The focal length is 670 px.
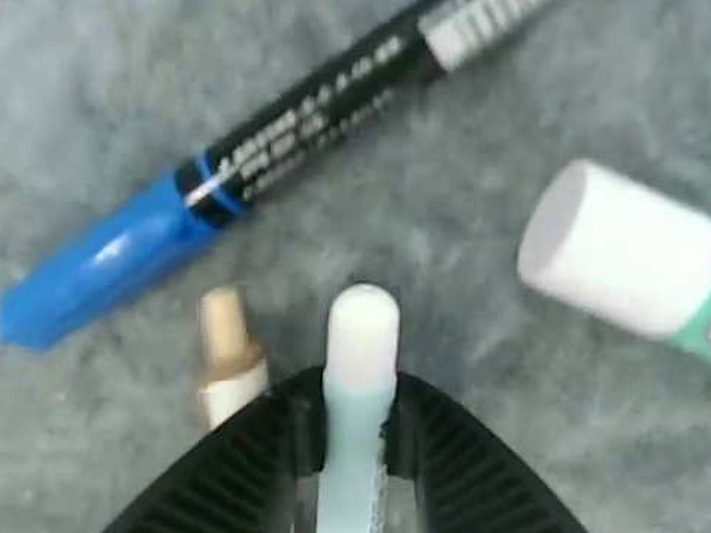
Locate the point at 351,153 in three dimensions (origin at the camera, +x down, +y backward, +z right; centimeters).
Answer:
(-1.7, -10.3, -0.1)

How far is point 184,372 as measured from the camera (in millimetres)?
123

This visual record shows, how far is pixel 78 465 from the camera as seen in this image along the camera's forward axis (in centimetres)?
13.4

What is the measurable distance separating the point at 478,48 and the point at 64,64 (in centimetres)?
5.9

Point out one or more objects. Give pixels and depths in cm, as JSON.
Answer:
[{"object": "slim pale-blue pen", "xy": [360, 336], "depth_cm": 11.2}, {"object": "green glue stick", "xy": [690, 293], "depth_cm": 8.8}, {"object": "black marker", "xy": [315, 120], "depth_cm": 9.3}, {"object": "tan stick", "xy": [224, 353], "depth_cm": 11.4}]

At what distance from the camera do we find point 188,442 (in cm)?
12.9

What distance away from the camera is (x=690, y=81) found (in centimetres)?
9.4

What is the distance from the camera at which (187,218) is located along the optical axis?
100 millimetres

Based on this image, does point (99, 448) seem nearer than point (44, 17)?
No

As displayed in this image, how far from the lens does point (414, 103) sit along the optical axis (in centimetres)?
9.9

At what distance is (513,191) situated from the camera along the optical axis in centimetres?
10.3

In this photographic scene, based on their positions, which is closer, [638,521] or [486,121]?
[486,121]

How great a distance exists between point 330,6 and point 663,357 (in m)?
0.079

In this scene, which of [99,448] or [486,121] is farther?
[99,448]

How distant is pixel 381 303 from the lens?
11.1 centimetres

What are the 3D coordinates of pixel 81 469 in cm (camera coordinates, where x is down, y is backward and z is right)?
(4.0, -13.4, -5.3)

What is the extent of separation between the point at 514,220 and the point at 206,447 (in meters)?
0.060

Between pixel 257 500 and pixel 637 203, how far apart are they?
68mm
